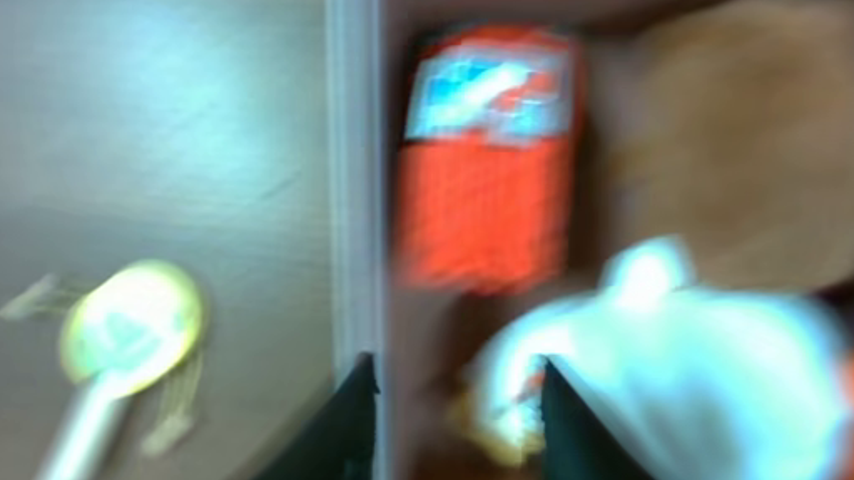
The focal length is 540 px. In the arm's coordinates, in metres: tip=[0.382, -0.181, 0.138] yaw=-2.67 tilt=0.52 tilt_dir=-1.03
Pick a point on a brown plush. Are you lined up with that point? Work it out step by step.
Brown plush: at (767, 159)
Where the gripper would land: (472, 286)
Error right in the image: about 0.089 m
Error up in the image: about 0.048 m
Image right, in the arm's axes = (cos(yaw), sin(yaw)) = (cos(-2.67), sin(-2.67)) = (-0.891, -0.454)
Image up, in the arm's axes = (-sin(yaw), cos(yaw)) = (0.454, -0.891)
Move = error right * image right + error up * image up = 0.089 * (-0.891, -0.454) + 0.048 * (0.454, -0.891) = (-0.058, -0.083) m
Goal = tip + move = (0.382, -0.181) + (-0.058, -0.083) = (0.324, -0.264) m
Distance to move = sqrt((-0.058)^2 + (-0.083)^2) = 0.101 m
Lined up (within 0.02 m)? 0.101 >= 0.02, so no
